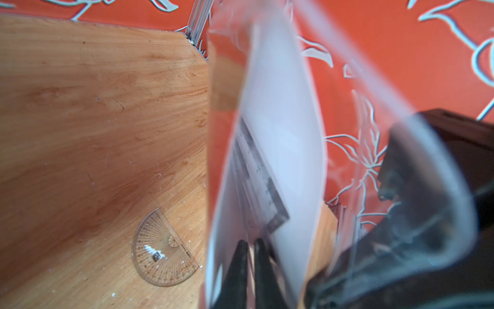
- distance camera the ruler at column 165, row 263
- I'd estimate 22.6 cm.
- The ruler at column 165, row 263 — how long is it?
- Roughly 8.7 cm at its longest.
